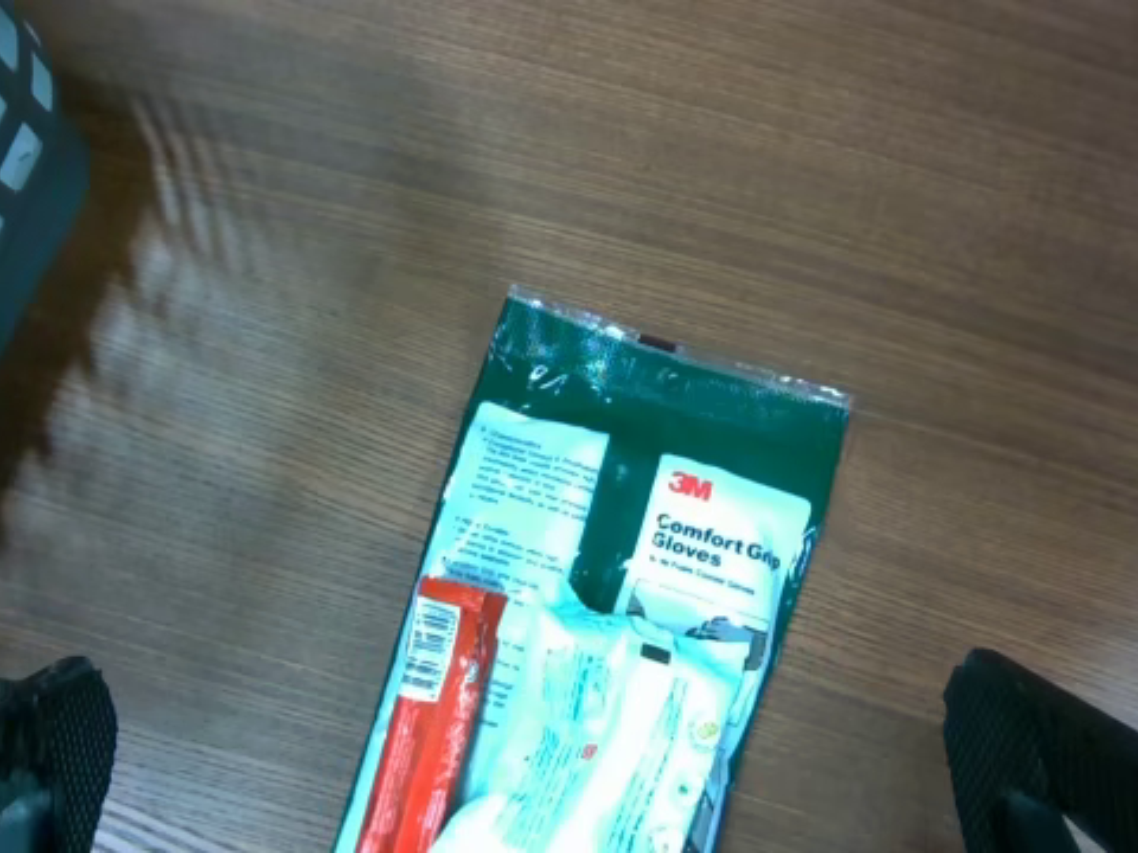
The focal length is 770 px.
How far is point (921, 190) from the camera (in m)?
0.325
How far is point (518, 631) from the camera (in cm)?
25.8
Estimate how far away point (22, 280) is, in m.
0.291
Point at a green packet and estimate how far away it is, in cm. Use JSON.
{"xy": [631, 508], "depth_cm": 29.2}
